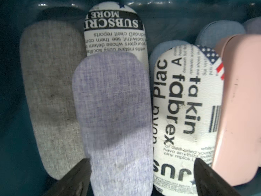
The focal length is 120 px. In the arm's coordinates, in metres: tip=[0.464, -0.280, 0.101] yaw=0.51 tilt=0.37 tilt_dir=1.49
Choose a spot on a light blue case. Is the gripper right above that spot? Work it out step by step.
Light blue case: at (220, 32)
Going straight down, the gripper lands at: (137, 159)
Offset right in the picture ≈ 0.094 m
Offset up in the picture ≈ 0.108 m
Picture right, in the arm's axes = (cos(yaw), sin(yaw)) = (cos(0.51), sin(0.51)) = (0.873, 0.488)
Picture up, in the arm's axes = (-sin(yaw), cos(yaw)) = (-0.488, 0.873)
Move = offset right × picture right + offset up × picture up = 0.094 × (0.873, 0.488) + 0.108 × (-0.488, 0.873) = (0.029, 0.140) m
Target = tip + move = (0.464, -0.280) + (0.029, 0.140) = (0.493, -0.140) m
Distance to move = √(0.029² + 0.140²) = 0.143 m
Lined up (within 0.02 m)? 0.143 ≥ 0.02, so no
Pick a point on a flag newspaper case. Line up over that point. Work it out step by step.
Flag newspaper case: at (184, 106)
Going straight down, the gripper lands at: (137, 159)
Offset right in the picture ≈ 0.039 m
Offset up in the picture ≈ 0.043 m
Picture right, in the arm's axes = (cos(yaw), sin(yaw)) = (cos(0.51), sin(0.51)) = (0.873, 0.488)
Picture up, in the arm's axes = (-sin(yaw), cos(yaw)) = (-0.488, 0.873)
Move = offset right × picture right + offset up × picture up = 0.039 × (0.873, 0.488) + 0.043 × (-0.488, 0.873) = (0.013, 0.057) m
Target = tip + move = (0.464, -0.280) + (0.013, 0.057) = (0.477, -0.223) m
Distance to move = √(0.013² + 0.057²) = 0.058 m
Lined up to begin with (within 0.02 m)? 0.058 ≥ 0.02, so no
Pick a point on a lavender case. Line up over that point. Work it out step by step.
Lavender case: at (113, 116)
Going straight down, the gripper lands at: (137, 159)
Offset right in the picture ≈ -0.018 m
Offset up in the picture ≈ 0.039 m
Picture right, in the arm's axes = (cos(yaw), sin(yaw)) = (cos(0.51), sin(0.51)) = (0.873, 0.488)
Picture up, in the arm's axes = (-sin(yaw), cos(yaw)) = (-0.488, 0.873)
Move = offset right × picture right + offset up × picture up = -0.018 × (0.873, 0.488) + 0.039 × (-0.488, 0.873) = (-0.035, 0.025) m
Target = tip + move = (0.464, -0.280) + (-0.035, 0.025) = (0.429, -0.255) m
Distance to move = √((-0.035)² + 0.025²) = 0.043 m
Lined up to begin with (within 0.02 m)? 0.043 ≥ 0.02, so no
